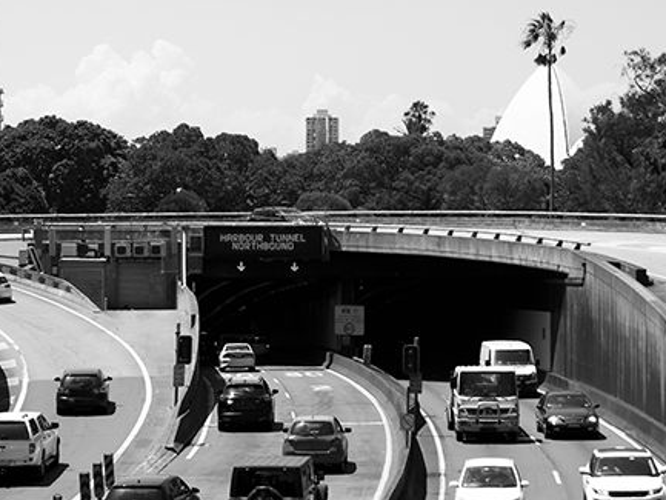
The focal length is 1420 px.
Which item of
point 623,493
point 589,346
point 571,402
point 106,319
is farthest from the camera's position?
point 106,319

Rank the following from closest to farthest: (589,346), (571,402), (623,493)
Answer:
(623,493), (571,402), (589,346)

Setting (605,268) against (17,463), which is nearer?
(17,463)

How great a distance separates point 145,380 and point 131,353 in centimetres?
578

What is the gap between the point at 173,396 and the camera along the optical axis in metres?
51.8

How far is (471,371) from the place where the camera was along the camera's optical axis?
47.6 m

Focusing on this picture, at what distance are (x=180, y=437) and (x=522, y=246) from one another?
1017 inches

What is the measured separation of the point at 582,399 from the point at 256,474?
22.8 m

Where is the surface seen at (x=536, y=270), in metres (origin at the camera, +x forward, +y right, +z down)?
(66.56, 9.49, 0.94)

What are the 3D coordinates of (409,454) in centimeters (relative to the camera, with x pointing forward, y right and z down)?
(3756, 203, 541)

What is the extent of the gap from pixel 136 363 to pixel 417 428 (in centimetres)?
1380

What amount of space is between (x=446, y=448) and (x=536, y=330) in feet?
75.1

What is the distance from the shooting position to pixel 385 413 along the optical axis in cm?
5369

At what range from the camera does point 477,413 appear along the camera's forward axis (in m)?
46.9

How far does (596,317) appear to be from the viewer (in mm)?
56391

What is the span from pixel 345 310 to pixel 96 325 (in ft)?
51.5

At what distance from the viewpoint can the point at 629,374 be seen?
166 ft

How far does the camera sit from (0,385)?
51739 mm

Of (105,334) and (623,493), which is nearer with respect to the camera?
(623,493)

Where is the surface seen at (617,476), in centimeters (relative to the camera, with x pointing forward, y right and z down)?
(3339, 666, 530)

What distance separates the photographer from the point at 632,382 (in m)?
50.0

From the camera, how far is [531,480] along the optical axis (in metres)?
39.8
